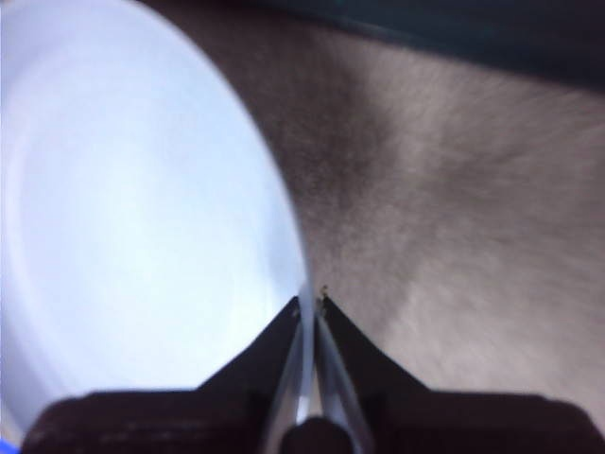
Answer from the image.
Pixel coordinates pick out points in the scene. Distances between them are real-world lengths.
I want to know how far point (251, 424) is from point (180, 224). 116 millimetres
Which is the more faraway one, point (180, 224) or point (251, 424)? point (180, 224)
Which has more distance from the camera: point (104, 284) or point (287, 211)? point (104, 284)
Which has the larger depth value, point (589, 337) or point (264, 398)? point (589, 337)
